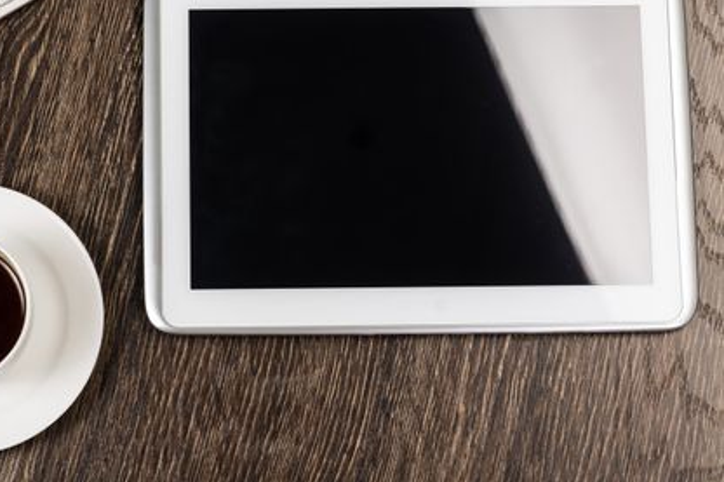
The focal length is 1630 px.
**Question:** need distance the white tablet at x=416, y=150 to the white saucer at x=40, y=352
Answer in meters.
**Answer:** 0.199

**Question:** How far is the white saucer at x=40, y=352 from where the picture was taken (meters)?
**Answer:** 0.758

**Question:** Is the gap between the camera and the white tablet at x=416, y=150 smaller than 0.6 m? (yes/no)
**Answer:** no

